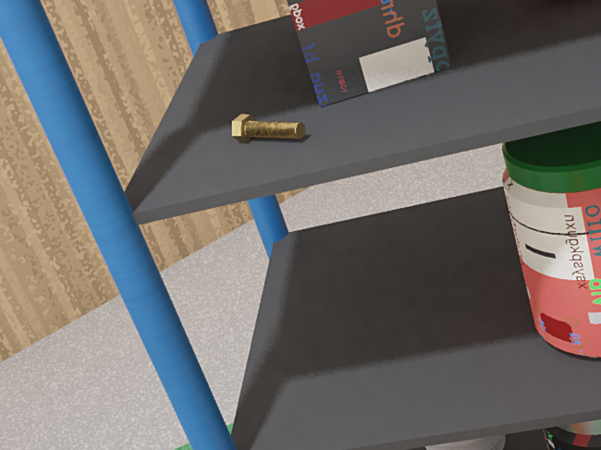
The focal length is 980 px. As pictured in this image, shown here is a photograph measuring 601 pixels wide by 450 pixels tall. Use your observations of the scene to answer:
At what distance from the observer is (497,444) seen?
705mm

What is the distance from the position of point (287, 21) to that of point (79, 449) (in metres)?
2.034

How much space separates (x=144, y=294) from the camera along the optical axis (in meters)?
0.468

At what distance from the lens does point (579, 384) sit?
51.0 centimetres

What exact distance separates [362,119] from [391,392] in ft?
0.542

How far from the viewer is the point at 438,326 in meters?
0.587

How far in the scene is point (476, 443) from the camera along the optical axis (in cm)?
69.0

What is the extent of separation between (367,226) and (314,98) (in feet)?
0.715

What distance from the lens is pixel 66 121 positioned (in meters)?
0.424

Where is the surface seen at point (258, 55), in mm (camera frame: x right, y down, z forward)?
(-26, -104, 602)

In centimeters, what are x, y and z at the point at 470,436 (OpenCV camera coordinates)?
(8.8, 10.9, 50.7)

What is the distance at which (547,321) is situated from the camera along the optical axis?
525mm

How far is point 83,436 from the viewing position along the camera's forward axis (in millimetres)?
2515

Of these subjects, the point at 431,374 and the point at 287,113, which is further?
the point at 431,374

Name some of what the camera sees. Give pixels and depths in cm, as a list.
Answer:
- jar [586,233]: 47.7 cm
- bolt [263,129]: 47.5 cm

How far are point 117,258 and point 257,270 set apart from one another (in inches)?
99.52
